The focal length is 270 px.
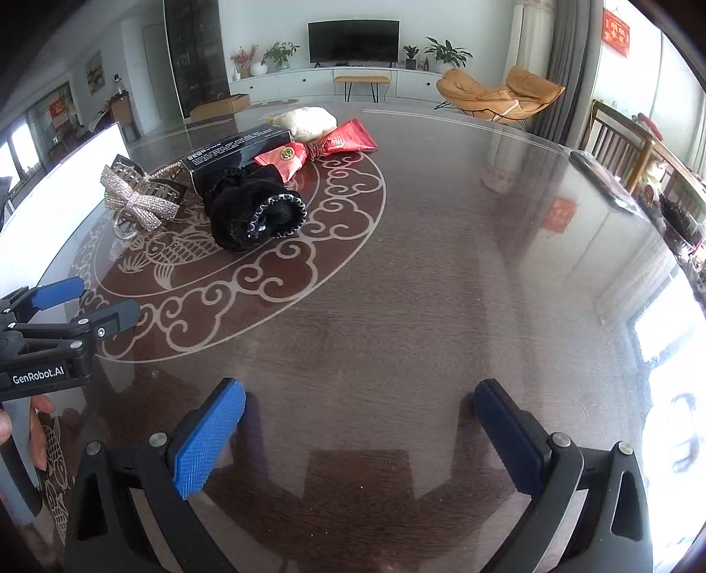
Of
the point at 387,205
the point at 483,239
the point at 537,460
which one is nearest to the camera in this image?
the point at 537,460

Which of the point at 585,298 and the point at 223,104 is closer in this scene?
the point at 585,298

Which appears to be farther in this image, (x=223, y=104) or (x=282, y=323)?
(x=223, y=104)

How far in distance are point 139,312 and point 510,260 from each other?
0.816 ft

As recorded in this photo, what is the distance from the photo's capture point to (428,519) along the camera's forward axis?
0.265 feet

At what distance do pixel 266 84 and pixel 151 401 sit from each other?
10.410ft

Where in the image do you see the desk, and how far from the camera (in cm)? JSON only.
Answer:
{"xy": [441, 273], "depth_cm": 15.5}

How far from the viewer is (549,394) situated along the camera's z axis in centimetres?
10.9

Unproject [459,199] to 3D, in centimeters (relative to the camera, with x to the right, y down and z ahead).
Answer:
(8.5, -8.7, 20.4)

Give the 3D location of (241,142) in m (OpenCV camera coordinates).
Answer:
(-0.111, -0.155, 0.211)

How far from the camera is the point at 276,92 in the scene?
212.7 cm

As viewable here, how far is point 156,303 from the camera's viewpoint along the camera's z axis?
143 mm

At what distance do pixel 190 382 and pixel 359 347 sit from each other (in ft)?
0.291

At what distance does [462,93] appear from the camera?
1300mm

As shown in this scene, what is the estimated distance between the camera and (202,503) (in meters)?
0.080

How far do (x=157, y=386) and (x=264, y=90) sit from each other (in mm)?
3182

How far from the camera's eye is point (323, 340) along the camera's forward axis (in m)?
0.130

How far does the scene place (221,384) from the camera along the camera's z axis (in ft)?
0.328
